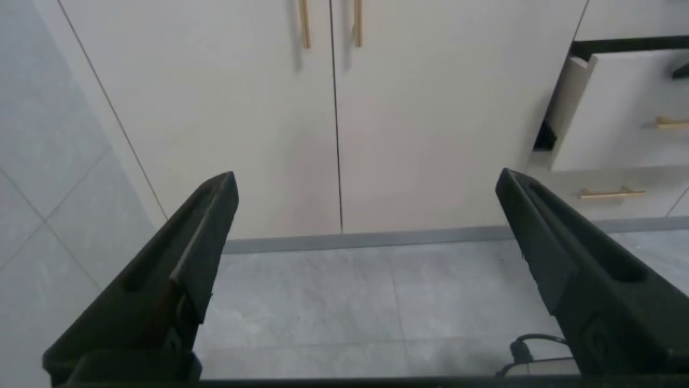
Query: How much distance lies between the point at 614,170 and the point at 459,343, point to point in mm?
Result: 538 mm
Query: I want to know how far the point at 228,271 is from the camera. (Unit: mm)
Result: 951 mm
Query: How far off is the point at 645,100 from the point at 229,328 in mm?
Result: 974 mm
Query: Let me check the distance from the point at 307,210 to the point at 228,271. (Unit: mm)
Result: 308 mm
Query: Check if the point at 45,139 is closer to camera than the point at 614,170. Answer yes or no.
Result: Yes
